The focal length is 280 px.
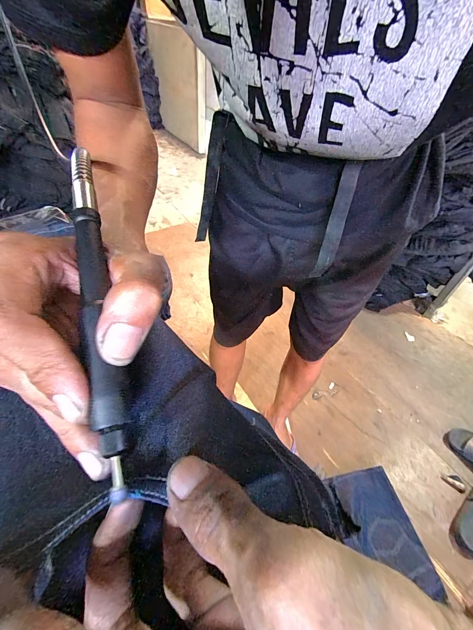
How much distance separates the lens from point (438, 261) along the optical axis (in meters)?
1.251

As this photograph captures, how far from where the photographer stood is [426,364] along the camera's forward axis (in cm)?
129.5

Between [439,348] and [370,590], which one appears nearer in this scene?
[370,590]

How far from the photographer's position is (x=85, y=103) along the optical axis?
0.968 feet

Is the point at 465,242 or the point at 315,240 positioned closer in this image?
the point at 315,240

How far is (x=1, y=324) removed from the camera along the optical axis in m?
0.109

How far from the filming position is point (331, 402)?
3.789ft

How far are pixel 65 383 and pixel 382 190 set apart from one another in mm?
445

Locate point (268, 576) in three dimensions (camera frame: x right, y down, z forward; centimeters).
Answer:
(0.8, 6.5, 7.3)

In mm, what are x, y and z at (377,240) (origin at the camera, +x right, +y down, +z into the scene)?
(232, -123, 444)

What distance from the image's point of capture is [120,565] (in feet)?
0.391

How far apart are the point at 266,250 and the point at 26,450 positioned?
0.435 meters

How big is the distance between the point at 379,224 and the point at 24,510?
0.490m

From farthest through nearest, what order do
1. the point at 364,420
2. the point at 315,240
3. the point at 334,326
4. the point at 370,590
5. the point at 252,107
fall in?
the point at 364,420 → the point at 334,326 → the point at 315,240 → the point at 252,107 → the point at 370,590

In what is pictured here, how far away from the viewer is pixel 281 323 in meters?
1.405

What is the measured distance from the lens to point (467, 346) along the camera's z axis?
137.4 cm

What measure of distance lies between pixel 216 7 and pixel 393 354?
4.782ft

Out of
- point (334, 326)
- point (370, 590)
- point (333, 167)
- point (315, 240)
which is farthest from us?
point (334, 326)

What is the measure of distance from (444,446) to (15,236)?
1372 millimetres

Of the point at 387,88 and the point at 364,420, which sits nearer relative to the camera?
the point at 387,88

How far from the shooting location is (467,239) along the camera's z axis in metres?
1.178

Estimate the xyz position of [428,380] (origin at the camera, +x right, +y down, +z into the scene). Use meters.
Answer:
(0.855, 0.283, 1.230)

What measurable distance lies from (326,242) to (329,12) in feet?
0.904
